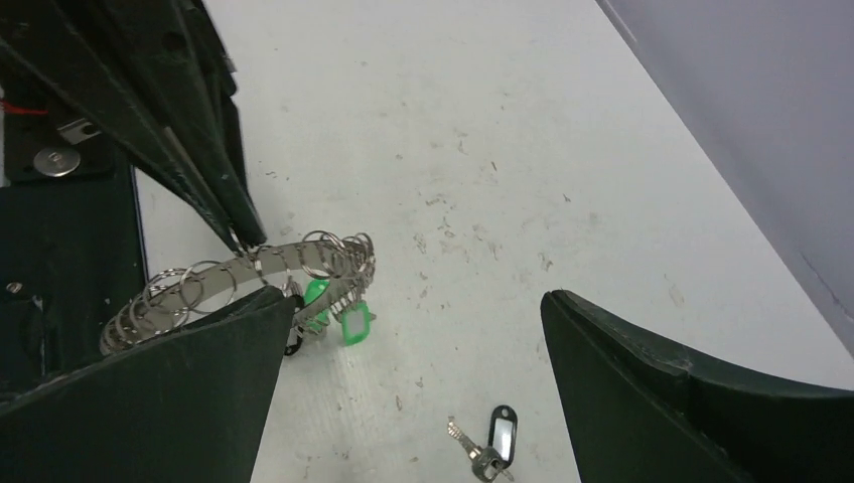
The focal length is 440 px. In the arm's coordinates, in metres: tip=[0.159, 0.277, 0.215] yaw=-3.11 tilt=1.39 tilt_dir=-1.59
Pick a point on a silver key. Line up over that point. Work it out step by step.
Silver key: pixel (487, 463)
Spot straight below the gripper: (342, 399)
Offset right in the picture ≈ 0.116 m
Offset up in the picture ≈ -0.043 m
Picture right, in the arm's axes = (cos(yaw), sin(yaw)) = (cos(-3.11), sin(-3.11)) = (-1.000, -0.032)
Picture up, in the arm's axes = (-sin(yaw), cos(yaw)) = (0.032, -1.000)
Move = offset right × picture right + offset up × picture up = 0.116 × (-1.000, -0.032) + (-0.043) × (0.032, -1.000) = (-0.117, 0.039) m
New position = tip + move = (0.159, 0.277) + (-0.117, 0.039) = (0.042, 0.316) m
Distance to move = √((-0.117)² + 0.039²) = 0.123 m
Lined up to begin with (within 0.02 m)? 0.123 ≥ 0.02, so no
